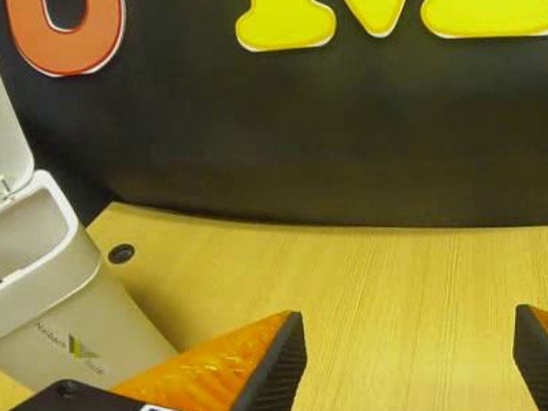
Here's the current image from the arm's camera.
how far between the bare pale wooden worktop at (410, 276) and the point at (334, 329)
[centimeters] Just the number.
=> 13.9
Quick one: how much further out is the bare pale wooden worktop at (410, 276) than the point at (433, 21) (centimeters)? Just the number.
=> 20.9
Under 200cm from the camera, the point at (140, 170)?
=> Yes.
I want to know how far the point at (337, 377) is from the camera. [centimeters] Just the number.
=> 49.3
